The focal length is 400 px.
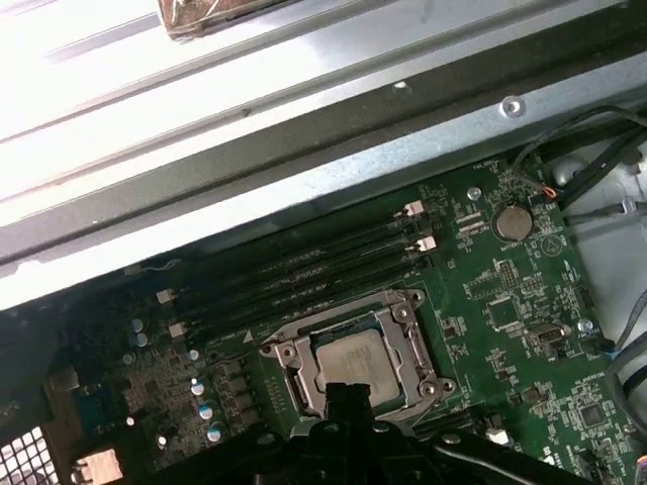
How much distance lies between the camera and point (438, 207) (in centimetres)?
23.6

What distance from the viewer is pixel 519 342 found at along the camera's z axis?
235mm

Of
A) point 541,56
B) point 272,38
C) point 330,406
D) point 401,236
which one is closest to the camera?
point 541,56

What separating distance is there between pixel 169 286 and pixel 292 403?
10.2cm

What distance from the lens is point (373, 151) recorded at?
0.292 feet

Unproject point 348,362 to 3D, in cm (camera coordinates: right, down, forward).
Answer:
(1.6, 6.6, 23.0)

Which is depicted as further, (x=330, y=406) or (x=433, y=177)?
(x=433, y=177)

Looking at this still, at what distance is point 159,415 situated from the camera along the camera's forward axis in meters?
0.241

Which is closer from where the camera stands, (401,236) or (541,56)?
(541,56)

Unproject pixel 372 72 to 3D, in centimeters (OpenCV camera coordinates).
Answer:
(3.4, -11.6, 26.5)

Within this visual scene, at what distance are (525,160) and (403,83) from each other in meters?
0.178

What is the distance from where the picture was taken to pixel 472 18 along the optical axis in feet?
0.858

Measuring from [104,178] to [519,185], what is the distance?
266 millimetres

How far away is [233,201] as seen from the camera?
0.295 feet

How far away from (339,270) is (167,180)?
0.514 feet

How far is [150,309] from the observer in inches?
9.51

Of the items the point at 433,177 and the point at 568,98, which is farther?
the point at 433,177

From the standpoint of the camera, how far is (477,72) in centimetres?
8.7

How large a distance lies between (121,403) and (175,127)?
17.9cm

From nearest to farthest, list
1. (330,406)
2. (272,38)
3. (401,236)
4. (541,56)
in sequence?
(541,56) → (330,406) → (401,236) → (272,38)

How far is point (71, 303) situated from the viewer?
0.660 feet

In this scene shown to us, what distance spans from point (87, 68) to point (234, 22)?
10.5cm

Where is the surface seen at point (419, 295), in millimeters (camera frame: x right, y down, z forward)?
(58, 29, 237)
